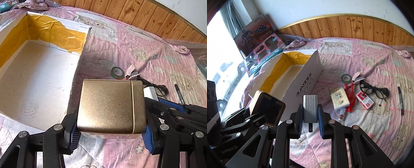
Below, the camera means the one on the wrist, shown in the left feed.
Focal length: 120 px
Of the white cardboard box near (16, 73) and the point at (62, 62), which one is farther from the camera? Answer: That's the point at (62, 62).
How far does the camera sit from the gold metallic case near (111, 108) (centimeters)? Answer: It's 9.2 centimeters away.
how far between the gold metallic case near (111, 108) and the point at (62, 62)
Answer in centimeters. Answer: They're about 33.0 centimeters apart.
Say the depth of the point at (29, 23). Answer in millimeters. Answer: Roughly 321 millimeters from the viewpoint.
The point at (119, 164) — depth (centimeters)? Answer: Close to 24.8 centimeters.
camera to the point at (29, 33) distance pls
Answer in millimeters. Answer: 350 millimeters.
